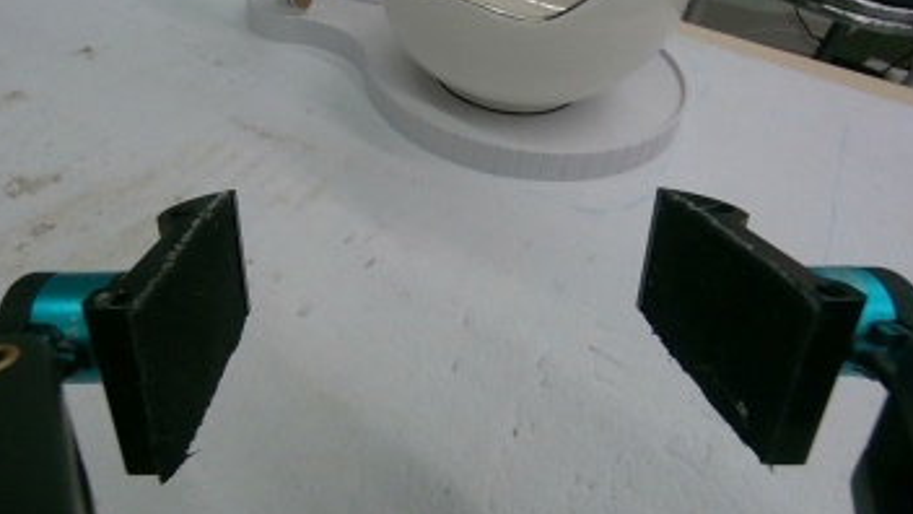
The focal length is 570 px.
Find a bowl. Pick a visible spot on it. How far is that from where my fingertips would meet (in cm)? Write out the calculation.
Where the fingertips would meet: at (443, 289), depth ≈ 11.2 cm
Bowl: at (538, 24), depth ≈ 20.4 cm
Ahead = object depth − fingertip depth = 20.4 − 11.2 = 9.2 cm
Right of the fingertips ≈ 4.2 cm
Down from the fingertips ≈ -9.1 cm
Total distance = √(ahead² + right² + down²) = √(9.2² + 4.2² + (-9.1)²) = 13.6 cm
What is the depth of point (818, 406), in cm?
7.5
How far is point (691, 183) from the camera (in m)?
0.258
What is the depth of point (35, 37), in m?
0.315
